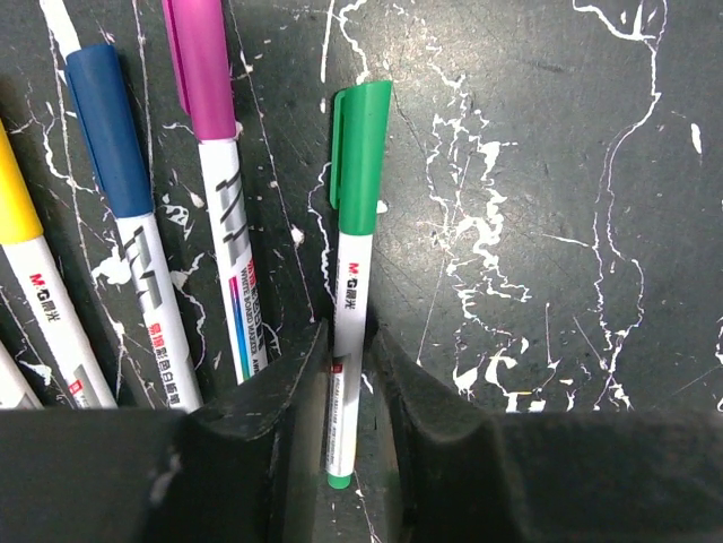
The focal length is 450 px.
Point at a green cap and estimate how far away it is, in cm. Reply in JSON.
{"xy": [363, 104], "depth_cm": 11.2}
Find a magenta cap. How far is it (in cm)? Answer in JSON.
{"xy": [194, 22], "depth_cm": 10.4}
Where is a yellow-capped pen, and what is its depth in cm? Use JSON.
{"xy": [20, 225], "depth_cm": 11.9}
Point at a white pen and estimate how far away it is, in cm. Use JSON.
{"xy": [28, 255], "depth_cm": 12.2}
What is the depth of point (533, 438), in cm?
3.3
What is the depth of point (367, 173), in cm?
12.0
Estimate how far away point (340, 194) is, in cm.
12.6
